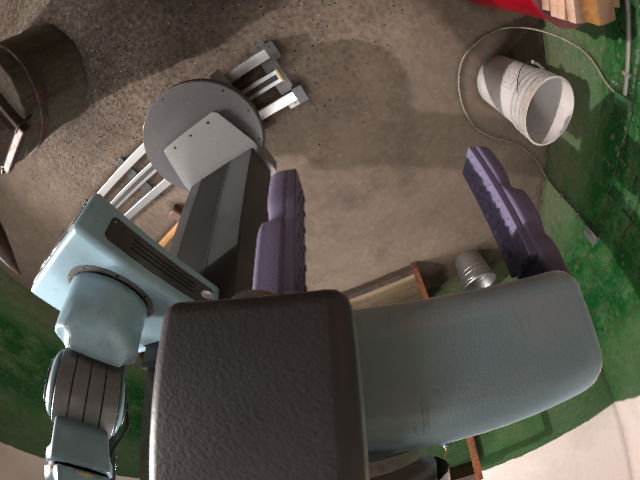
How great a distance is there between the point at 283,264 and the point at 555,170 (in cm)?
193.7

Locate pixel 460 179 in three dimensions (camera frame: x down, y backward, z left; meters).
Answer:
(-0.338, -1.395, -0.785)

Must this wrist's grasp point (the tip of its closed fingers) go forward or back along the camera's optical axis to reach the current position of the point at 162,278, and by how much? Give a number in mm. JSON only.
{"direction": "forward", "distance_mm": 265}

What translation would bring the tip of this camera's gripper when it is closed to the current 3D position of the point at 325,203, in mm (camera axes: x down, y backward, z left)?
(-163, -1309, -36)

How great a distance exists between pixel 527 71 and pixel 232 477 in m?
1.237

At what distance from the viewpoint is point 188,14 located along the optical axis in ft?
2.239

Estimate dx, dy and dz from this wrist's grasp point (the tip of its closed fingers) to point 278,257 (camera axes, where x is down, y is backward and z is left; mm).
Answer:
(30, 32, 5)

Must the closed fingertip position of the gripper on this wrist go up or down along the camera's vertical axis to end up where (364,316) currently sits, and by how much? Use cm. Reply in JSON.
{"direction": "down", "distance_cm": 4.1}

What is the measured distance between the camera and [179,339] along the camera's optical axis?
1.45 inches

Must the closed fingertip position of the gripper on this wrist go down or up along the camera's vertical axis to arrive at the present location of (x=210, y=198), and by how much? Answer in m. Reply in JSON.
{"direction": "up", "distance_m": 0.099}

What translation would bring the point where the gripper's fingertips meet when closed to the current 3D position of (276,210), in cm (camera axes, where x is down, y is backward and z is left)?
(1.4, 1.8, 0.8)

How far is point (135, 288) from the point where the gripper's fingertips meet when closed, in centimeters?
38.1

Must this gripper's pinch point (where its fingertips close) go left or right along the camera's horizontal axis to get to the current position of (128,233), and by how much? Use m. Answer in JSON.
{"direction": "left", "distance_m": 0.277}

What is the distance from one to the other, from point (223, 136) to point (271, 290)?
87.2 cm

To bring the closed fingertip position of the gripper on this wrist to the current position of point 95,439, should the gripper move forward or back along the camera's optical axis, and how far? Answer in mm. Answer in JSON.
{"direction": "forward", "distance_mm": 83}

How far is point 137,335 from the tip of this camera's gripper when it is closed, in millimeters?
393

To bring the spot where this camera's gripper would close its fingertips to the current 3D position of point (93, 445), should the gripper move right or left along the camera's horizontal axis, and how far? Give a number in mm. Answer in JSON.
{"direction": "left", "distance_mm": 266}

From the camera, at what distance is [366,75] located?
0.958 metres

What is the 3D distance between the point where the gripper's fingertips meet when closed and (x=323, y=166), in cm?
118.7

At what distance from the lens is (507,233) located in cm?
8.2
